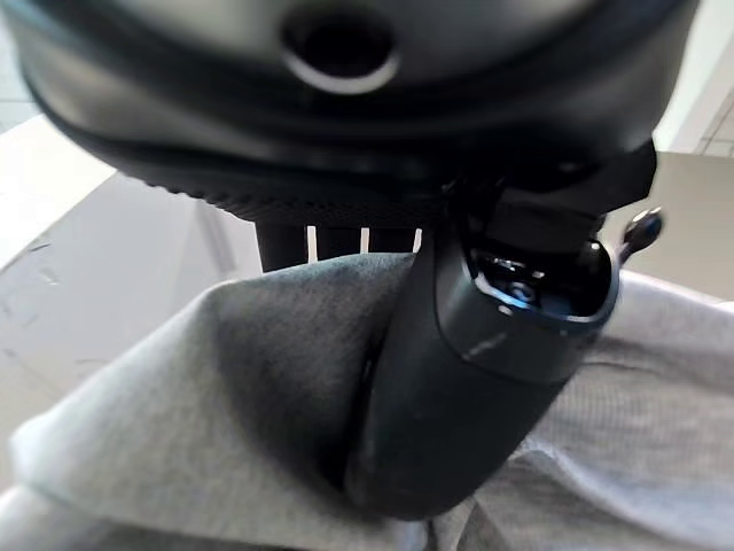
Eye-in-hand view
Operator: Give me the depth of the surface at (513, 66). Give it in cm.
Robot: 4.6 centimeters
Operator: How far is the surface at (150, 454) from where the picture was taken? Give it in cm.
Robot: 7.3 centimeters
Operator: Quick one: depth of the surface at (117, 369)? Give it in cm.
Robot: 7.9 centimeters
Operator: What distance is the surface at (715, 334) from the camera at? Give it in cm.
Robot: 9.8 centimeters
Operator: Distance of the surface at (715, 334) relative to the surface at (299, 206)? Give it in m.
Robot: 0.118 meters
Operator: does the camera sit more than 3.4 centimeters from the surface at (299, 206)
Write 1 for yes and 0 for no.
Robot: 1
